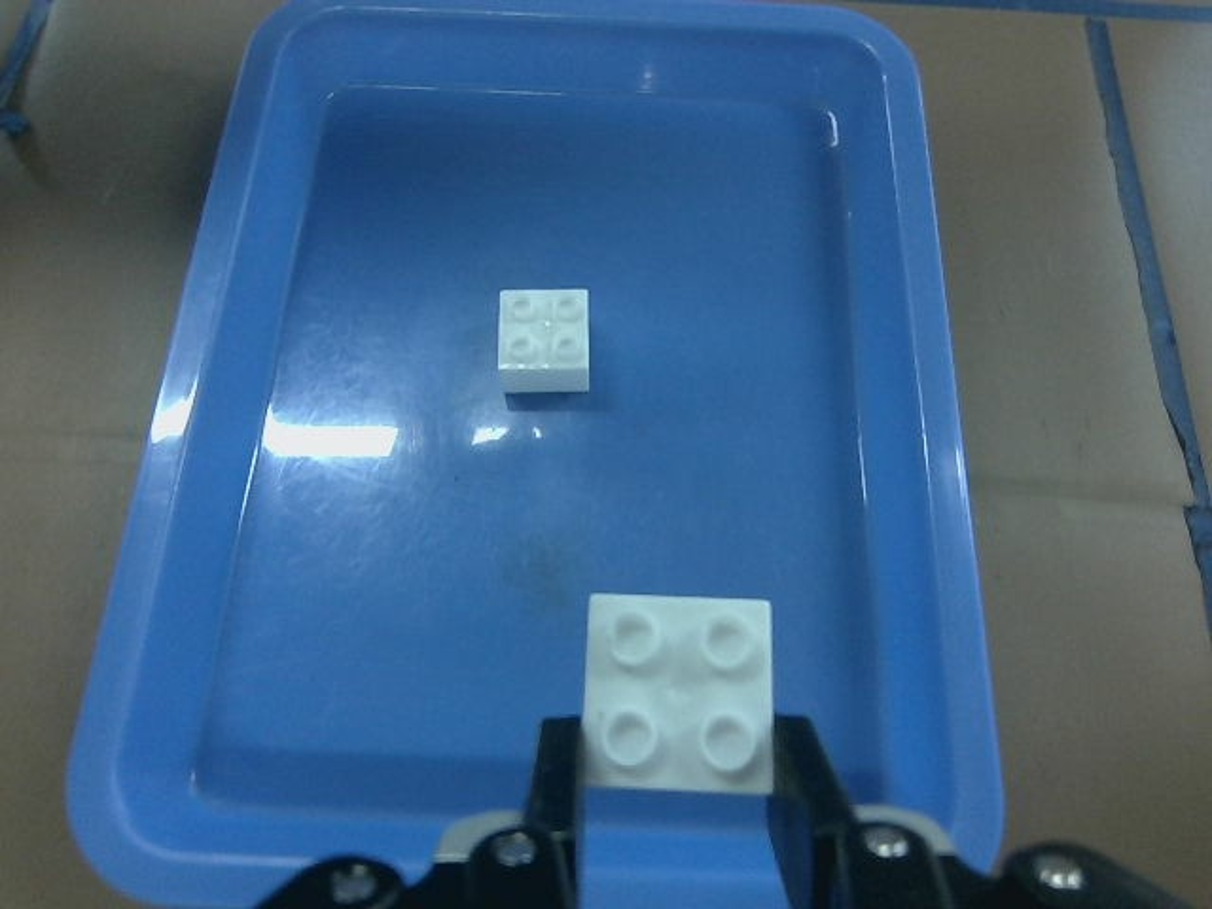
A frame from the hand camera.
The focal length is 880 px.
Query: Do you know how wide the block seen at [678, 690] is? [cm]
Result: It measures about 3.1 cm.
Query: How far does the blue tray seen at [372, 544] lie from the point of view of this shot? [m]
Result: Roughly 0.301 m.
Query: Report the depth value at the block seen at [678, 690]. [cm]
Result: Looks like 14.7 cm.
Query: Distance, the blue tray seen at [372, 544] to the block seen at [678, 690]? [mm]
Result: My estimate is 181 mm.
